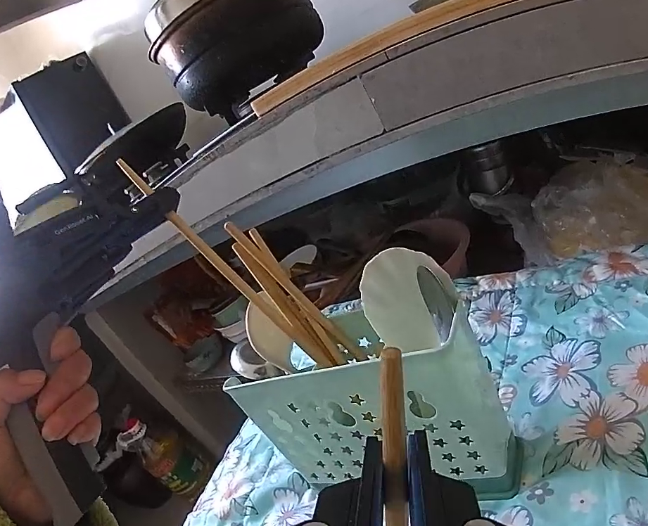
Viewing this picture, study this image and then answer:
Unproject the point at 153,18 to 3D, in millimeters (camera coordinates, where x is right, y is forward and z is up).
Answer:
(-293, 595, 413)

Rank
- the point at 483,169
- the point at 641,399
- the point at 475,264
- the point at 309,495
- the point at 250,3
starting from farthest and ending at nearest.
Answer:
1. the point at 483,169
2. the point at 475,264
3. the point at 250,3
4. the point at 309,495
5. the point at 641,399

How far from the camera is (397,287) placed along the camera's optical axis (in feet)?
0.89

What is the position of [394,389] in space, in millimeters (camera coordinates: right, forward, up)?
(20, 117, -36)

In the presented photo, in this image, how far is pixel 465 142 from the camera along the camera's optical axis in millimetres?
380

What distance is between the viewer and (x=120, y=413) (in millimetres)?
1392

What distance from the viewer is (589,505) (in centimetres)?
20.1

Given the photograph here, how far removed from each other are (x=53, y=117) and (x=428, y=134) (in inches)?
48.07

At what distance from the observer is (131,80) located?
1215mm

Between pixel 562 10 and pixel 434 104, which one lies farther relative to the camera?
pixel 434 104

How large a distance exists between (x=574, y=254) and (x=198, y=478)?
118.3 centimetres

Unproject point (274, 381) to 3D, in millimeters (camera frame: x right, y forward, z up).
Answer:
(-35, 281, -78)

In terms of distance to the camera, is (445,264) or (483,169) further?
(483,169)

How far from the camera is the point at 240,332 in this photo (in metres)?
0.95

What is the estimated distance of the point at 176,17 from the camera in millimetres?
555

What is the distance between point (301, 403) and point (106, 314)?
0.95 metres

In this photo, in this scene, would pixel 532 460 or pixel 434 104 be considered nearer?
pixel 532 460

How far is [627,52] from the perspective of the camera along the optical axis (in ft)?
0.76

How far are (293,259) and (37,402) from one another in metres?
0.77

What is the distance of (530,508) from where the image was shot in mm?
224

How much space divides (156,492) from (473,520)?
1.48m

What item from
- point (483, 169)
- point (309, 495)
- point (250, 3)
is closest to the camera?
point (309, 495)

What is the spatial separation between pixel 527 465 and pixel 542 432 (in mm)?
31
